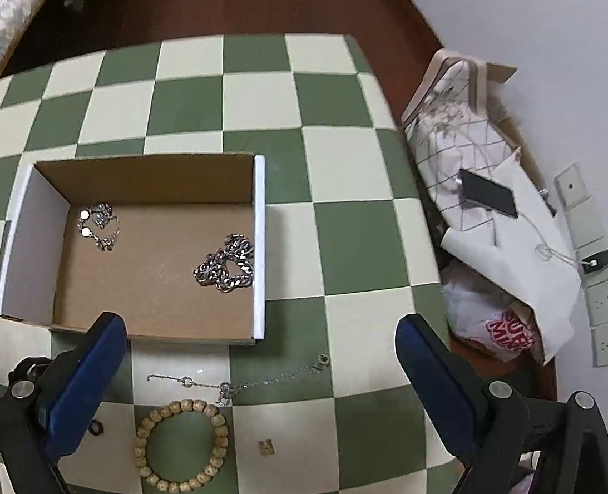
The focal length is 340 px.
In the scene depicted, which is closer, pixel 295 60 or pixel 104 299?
pixel 104 299

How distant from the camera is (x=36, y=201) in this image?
0.204m

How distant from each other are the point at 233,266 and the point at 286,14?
3.777 feet

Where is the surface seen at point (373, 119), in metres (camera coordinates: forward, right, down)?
(0.338, 0.075, -0.131)

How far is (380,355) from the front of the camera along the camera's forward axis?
262 millimetres

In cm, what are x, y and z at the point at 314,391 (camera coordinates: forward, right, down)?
(24.7, 1.0, 11.1)

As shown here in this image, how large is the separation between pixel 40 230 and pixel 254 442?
234 mm

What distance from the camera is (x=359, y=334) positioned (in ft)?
0.872

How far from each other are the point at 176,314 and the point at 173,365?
0.133 ft

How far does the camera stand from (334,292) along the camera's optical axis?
274mm

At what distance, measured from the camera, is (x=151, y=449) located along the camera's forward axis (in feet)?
0.696

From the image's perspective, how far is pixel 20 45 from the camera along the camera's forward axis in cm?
85.4

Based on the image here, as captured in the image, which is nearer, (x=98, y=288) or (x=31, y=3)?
(x=98, y=288)

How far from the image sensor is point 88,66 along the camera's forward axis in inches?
12.48

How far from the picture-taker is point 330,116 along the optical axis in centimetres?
33.1

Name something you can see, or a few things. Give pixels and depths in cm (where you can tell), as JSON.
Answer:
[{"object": "open cardboard box", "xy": [257, 243], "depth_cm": 20.1}, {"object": "thin silver bracelet", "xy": [100, 225]}, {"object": "green-and-white checkered table", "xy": [341, 227], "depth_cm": 29.3}, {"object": "phone", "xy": [485, 193], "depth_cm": 62.4}, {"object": "wooden bead bracelet", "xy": [182, 446]}, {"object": "thin chain", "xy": [226, 391]}]

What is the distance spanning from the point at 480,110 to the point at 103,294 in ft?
2.763

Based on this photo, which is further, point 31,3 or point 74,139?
point 31,3
